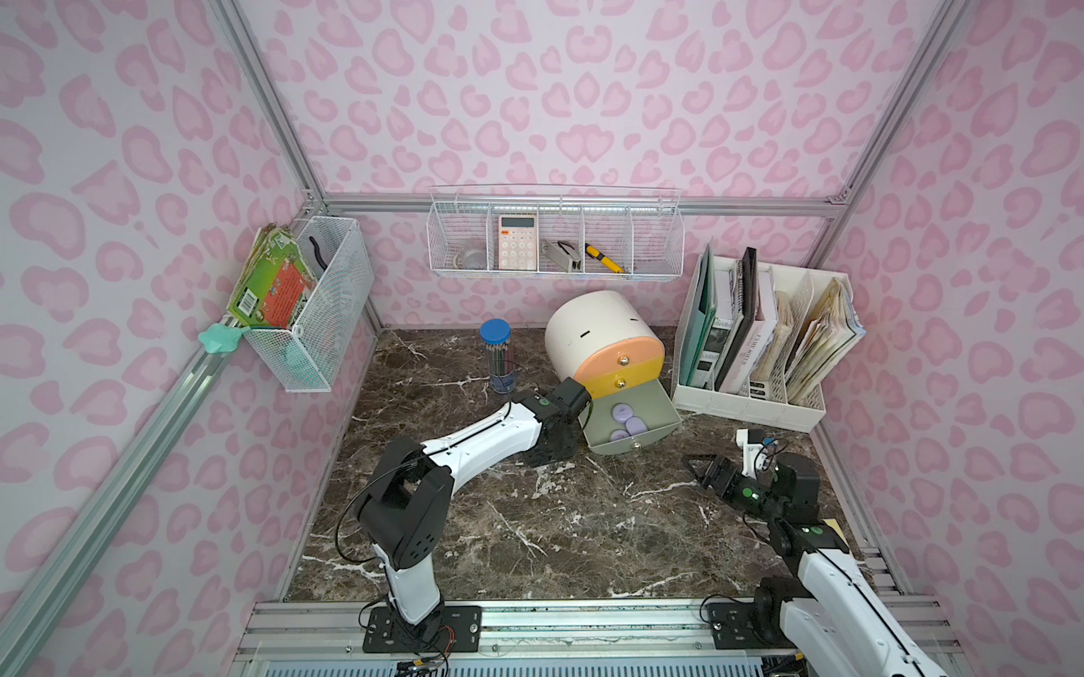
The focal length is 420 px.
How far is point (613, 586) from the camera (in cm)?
79.9
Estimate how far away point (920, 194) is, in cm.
80.4
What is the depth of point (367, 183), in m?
0.950
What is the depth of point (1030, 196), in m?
0.622
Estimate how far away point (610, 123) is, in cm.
86.1
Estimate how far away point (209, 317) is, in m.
0.688
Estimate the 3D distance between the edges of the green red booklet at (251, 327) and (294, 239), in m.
0.175
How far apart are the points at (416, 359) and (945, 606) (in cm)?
124.2
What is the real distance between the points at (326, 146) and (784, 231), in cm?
106.6
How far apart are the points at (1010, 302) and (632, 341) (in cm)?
58.9
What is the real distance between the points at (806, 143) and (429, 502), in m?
0.999
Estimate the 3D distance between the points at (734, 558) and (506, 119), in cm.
98.5
